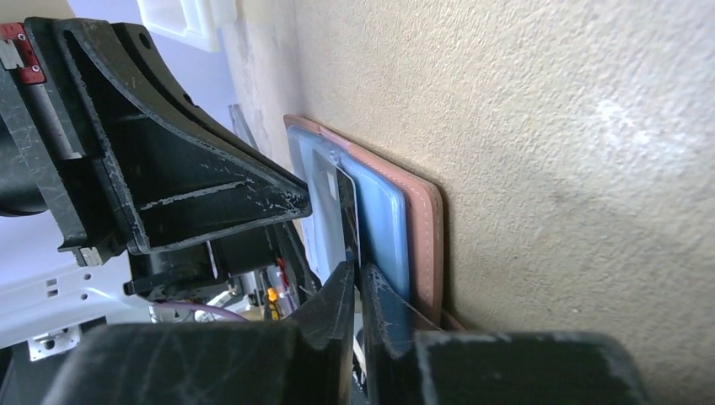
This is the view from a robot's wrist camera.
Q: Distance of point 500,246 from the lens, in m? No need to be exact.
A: 0.08
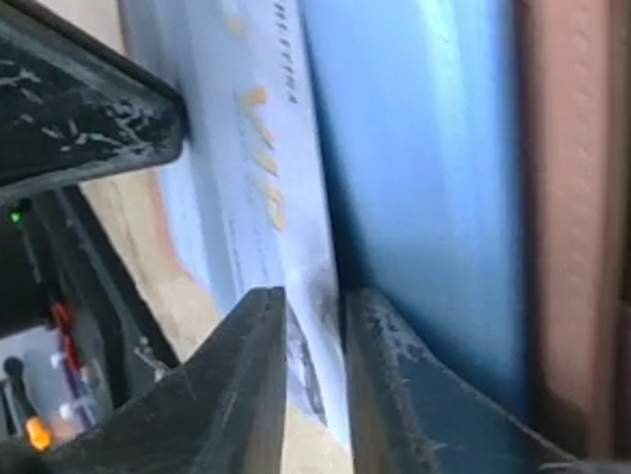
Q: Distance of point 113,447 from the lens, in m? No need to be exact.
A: 0.08
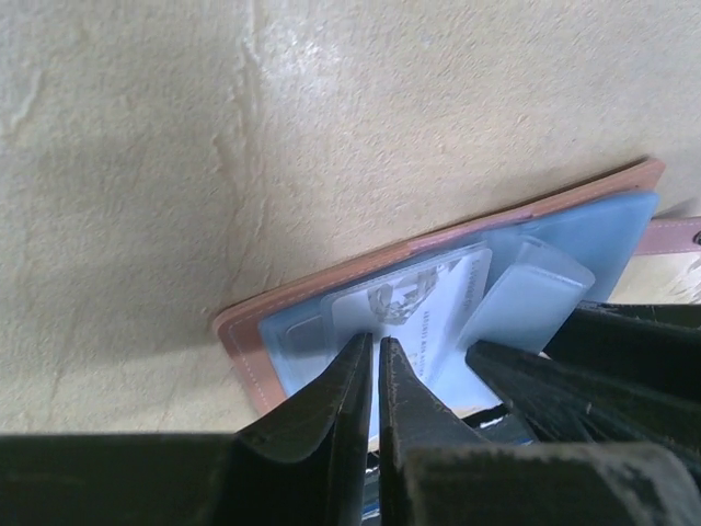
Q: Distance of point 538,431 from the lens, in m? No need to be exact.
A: 0.15
